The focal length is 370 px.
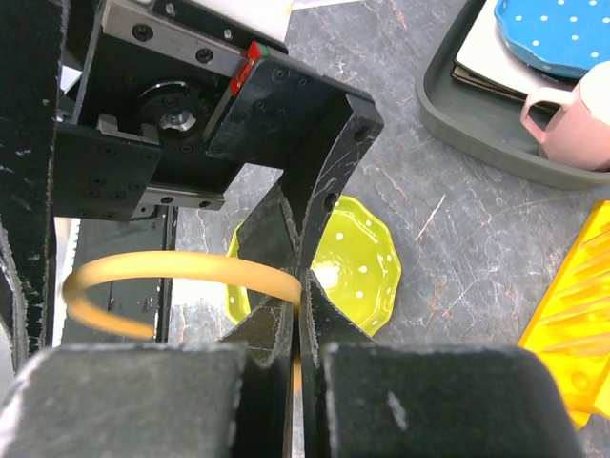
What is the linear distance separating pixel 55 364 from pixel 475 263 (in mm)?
437

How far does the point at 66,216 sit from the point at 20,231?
5.9 cm

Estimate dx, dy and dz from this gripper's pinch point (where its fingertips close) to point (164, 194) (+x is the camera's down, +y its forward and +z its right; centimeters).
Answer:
(-3.8, 2.7, -6.4)

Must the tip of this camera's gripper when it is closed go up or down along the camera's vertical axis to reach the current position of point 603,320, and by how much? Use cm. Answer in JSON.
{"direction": "down", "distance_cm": 5.6}

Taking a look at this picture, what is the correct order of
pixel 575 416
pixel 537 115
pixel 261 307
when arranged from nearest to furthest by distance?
pixel 261 307 < pixel 575 416 < pixel 537 115

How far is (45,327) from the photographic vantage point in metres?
0.109

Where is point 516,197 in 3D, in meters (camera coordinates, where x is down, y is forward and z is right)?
(-0.037, 0.436, 0.251)

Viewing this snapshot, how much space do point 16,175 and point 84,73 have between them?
5.0cm

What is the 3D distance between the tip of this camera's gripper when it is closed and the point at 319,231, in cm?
2.8

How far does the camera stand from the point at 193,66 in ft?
0.442

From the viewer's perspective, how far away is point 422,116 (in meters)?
0.455

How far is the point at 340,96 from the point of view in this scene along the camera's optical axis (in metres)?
0.149

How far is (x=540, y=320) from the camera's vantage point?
372 millimetres

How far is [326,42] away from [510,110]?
275 mm

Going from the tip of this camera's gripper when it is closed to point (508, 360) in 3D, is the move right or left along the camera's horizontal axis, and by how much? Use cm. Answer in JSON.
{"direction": "right", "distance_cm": 2.1}

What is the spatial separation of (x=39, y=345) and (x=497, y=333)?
40.1 cm

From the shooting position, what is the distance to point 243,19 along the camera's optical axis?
0.128 meters

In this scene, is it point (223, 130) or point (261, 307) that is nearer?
point (261, 307)

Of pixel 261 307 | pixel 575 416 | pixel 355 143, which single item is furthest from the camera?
pixel 575 416

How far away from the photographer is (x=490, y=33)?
478 mm

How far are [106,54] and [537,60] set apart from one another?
480 mm

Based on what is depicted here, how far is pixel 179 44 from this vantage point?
0.119 m

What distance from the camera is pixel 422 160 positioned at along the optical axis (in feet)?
1.529

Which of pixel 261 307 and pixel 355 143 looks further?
pixel 355 143

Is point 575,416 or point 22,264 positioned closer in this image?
point 22,264

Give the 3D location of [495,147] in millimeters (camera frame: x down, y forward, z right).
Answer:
(-88, 394, 204)

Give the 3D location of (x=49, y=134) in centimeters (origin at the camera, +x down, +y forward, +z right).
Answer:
(-2.5, 9.8, -6.7)
